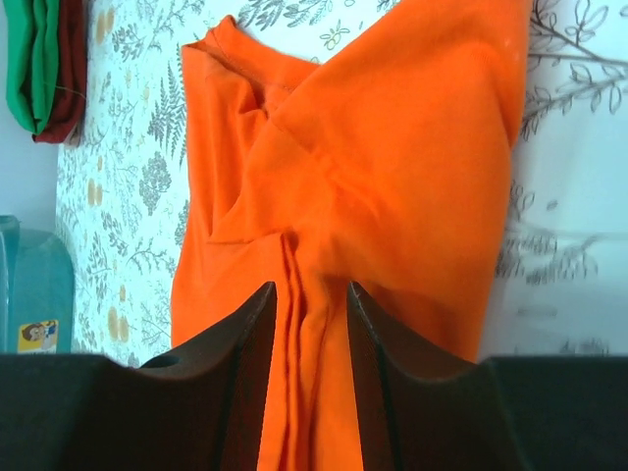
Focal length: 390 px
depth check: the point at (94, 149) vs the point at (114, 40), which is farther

The point at (94, 149) is more distant.

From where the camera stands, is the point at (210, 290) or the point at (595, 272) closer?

Going with the point at (595, 272).

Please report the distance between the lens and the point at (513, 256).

It's 12.3 cm away.

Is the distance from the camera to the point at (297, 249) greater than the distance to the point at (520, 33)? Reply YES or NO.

YES

